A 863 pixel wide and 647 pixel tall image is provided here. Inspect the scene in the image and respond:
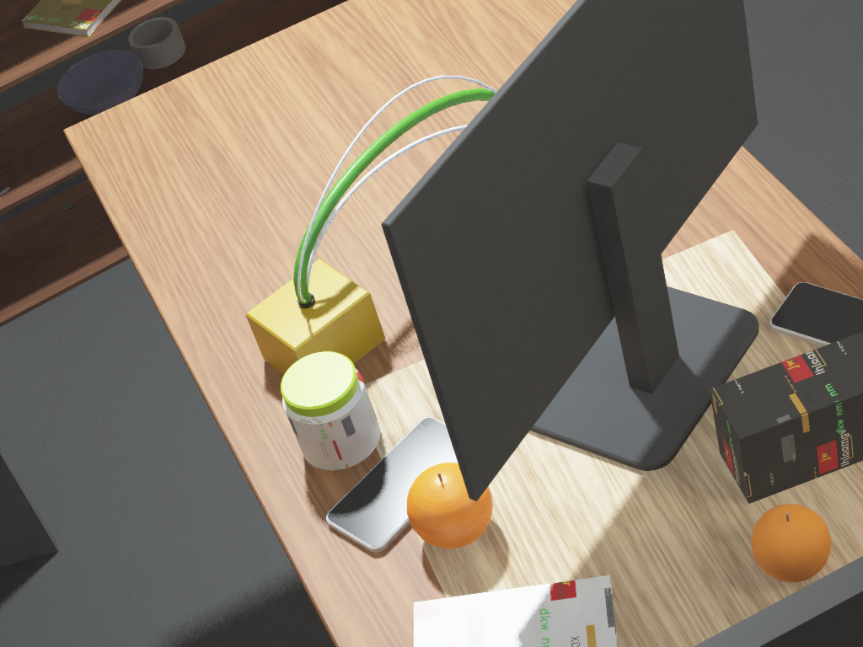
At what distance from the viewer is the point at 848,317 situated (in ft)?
5.787

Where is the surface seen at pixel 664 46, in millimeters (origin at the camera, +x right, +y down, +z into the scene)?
(210, -250, 1627)

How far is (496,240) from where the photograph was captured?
4.853ft

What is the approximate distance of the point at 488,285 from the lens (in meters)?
1.488

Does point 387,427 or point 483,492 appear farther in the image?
point 387,427

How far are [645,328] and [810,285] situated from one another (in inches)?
8.39

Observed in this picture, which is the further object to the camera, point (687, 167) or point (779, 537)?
point (687, 167)

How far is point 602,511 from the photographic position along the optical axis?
5.487 ft

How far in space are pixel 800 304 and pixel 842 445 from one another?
21.0 centimetres

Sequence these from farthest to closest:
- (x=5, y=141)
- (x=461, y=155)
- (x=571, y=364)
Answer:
(x=5, y=141) > (x=571, y=364) > (x=461, y=155)

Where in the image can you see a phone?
(389, 488)

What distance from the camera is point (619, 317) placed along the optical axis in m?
1.688

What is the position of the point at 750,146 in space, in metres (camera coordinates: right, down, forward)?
(0.559, -0.311, 3.156)

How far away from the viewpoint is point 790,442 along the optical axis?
160.1cm

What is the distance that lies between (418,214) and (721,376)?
0.490m

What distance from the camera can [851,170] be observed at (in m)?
3.057

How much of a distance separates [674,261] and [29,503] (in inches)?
50.37

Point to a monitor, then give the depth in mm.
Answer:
(581, 239), 1598 mm

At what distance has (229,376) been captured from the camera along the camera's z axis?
6.259 feet
